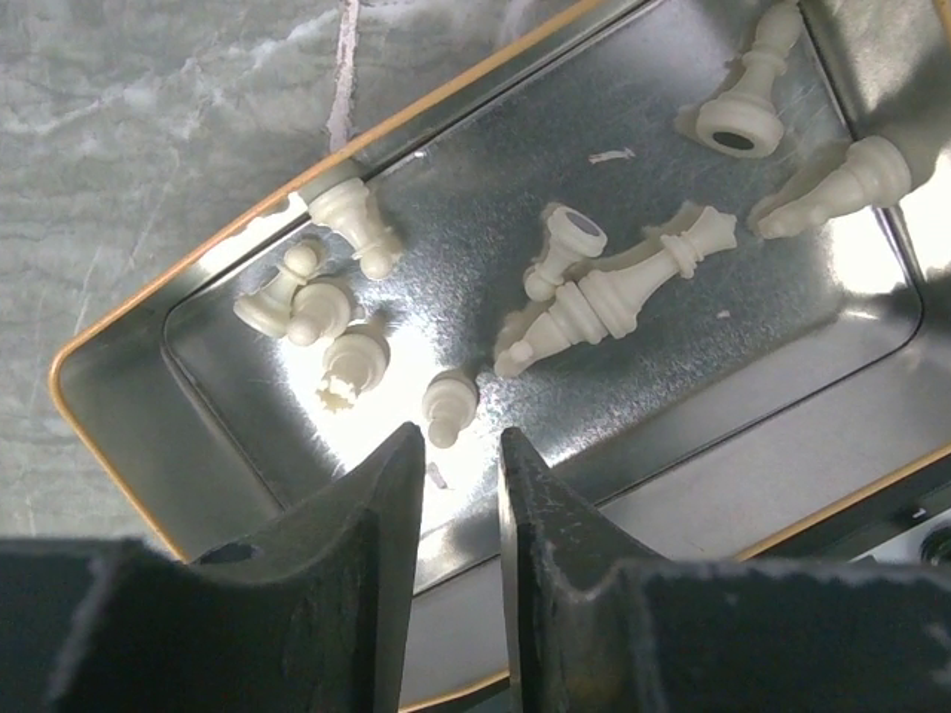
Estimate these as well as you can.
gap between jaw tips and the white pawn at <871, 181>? roughly 11.4 cm
